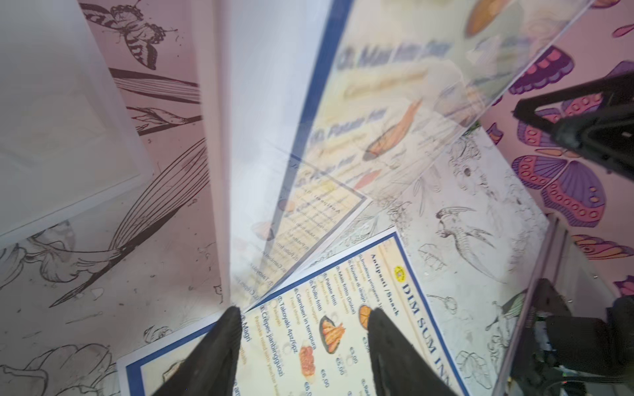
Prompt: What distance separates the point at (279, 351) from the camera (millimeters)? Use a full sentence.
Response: Relative to the camera, the point at (279, 351) sits at a depth of 194 millimeters.

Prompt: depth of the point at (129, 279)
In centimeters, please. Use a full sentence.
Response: Along the camera's viewing axis, the point at (129, 279) is 17.1 centimeters out.

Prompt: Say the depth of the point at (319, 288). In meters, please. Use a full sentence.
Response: The point at (319, 288) is at a depth of 0.227 meters.

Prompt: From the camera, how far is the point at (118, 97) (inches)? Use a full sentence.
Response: The camera sees the point at (118, 97) at a depth of 5.8 inches.

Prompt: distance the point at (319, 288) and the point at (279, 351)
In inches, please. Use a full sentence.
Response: A string stretched from the point at (319, 288) to the point at (279, 351) would measure 2.5 inches.

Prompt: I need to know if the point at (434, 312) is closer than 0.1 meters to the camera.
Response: No.

